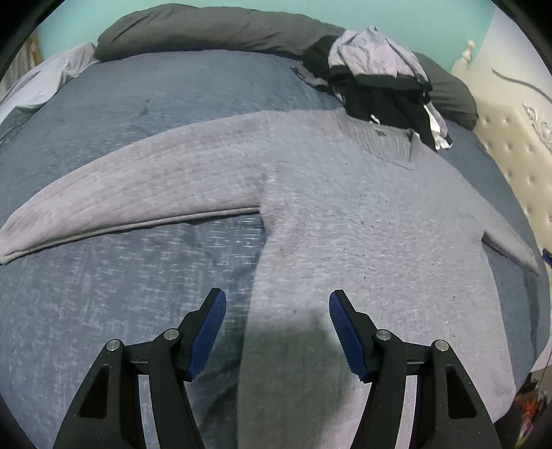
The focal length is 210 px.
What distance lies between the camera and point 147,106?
29.3 centimetres

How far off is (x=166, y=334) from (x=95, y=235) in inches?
7.42

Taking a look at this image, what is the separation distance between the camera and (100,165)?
0.642ft

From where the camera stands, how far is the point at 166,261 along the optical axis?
185mm

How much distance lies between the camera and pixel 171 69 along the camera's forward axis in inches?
15.37

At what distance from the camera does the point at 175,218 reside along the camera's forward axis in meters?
0.194

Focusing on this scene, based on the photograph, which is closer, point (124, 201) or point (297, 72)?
point (124, 201)

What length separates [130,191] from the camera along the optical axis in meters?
0.179

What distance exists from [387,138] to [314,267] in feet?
1.086

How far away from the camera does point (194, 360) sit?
6.5cm

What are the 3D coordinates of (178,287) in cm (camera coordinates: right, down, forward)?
(-9.1, 4.8, 17.8)

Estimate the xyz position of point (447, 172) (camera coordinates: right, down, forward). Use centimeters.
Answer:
(39.3, -14.5, 35.8)

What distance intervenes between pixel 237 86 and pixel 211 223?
1.124 ft

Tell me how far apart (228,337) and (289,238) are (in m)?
0.107

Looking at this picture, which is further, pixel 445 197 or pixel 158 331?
pixel 445 197

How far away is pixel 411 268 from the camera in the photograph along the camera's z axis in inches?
8.97

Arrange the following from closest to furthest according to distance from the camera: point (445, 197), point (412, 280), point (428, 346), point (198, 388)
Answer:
1. point (428, 346)
2. point (198, 388)
3. point (412, 280)
4. point (445, 197)

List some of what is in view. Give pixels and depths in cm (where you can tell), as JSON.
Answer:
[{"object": "grey sweater", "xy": [362, 221], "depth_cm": 23.5}, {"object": "bed", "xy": [138, 294], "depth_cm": 16.4}, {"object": "dark grey pillow", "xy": [213, 30]}, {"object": "V-neck collar", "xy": [383, 141], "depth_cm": 34.8}]
